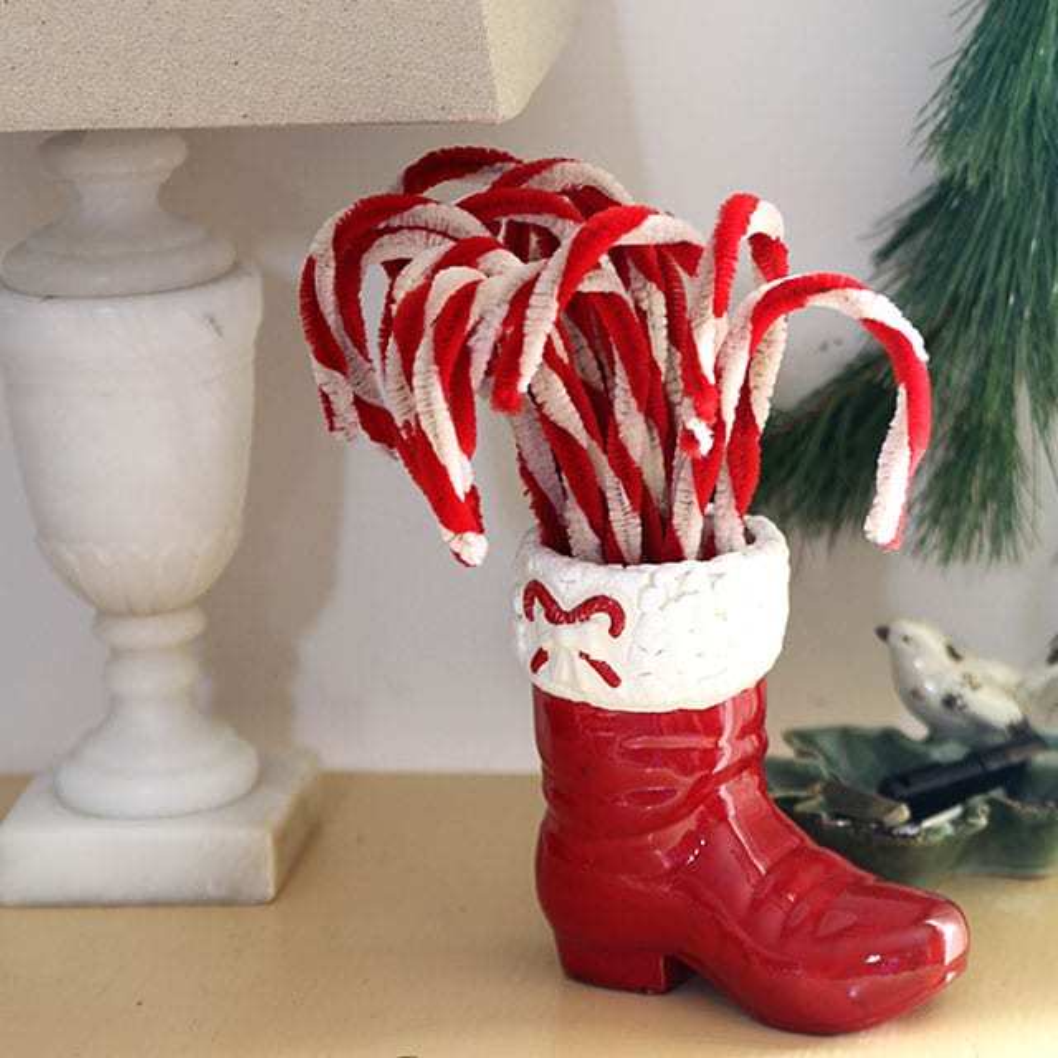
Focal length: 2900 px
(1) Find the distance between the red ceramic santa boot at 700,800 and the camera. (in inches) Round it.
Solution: I'd estimate 40 in.
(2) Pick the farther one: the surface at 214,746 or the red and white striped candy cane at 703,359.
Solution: The surface at 214,746.
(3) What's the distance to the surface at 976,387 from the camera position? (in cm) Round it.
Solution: Maybe 115 cm.
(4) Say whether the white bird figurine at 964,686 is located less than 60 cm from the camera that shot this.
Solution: Nope
